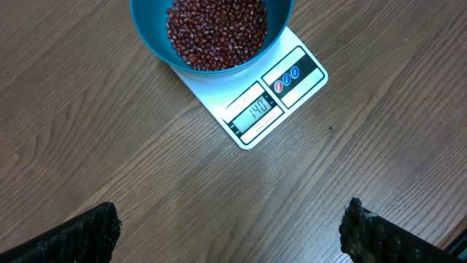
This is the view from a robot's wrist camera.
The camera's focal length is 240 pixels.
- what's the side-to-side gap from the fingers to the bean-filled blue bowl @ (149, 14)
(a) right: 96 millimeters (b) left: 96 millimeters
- b
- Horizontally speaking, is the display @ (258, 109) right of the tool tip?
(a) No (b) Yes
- b
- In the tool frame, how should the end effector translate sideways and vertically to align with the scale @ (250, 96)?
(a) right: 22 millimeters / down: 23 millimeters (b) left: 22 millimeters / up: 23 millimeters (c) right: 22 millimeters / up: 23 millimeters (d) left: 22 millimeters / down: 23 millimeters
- a
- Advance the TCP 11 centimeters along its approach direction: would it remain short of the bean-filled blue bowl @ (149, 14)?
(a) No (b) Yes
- b
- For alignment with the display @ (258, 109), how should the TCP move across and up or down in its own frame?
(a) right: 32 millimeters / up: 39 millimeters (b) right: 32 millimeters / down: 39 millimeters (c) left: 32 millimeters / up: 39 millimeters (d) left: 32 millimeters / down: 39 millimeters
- b
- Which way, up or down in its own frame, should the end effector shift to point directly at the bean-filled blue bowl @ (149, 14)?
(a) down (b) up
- b
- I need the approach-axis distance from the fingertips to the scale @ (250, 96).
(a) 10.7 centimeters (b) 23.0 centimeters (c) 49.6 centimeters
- b
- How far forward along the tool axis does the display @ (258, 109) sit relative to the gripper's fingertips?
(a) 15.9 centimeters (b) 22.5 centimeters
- b
